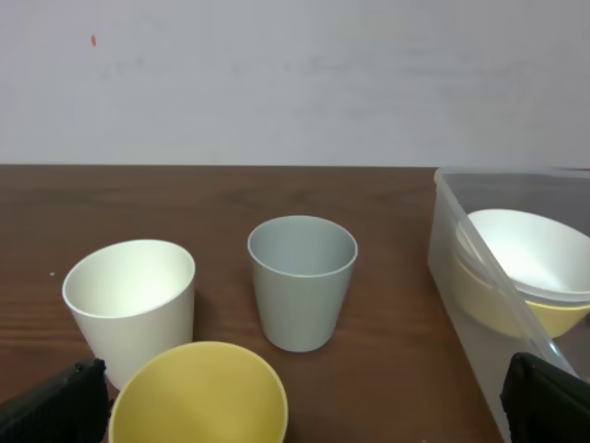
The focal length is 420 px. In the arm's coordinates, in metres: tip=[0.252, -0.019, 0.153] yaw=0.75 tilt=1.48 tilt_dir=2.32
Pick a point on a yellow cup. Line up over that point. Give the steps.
Yellow cup: pixel (199, 402)
Where the gripper would land: below the picture
Error right in the picture: about -0.046 m
Error up in the picture: about 0.080 m
Picture right, in the arm's axes = (cos(yaw), sin(yaw)) = (cos(0.75), sin(0.75)) = (0.732, 0.682)
Picture up, in the arm's axes = (-sin(yaw), cos(yaw)) = (-0.682, 0.732)
Move = error right * picture right + error up * picture up = -0.046 * (0.732, 0.682) + 0.080 * (-0.682, 0.732) = (-0.088, 0.027) m
Target = tip + move = (0.252, -0.019) + (-0.088, 0.027) = (0.164, 0.008) m
Distance to move = sqrt((-0.088)^2 + 0.027^2) = 0.092 m
Lined up before moving (within 0.02 m)? 0.092 >= 0.02, so no
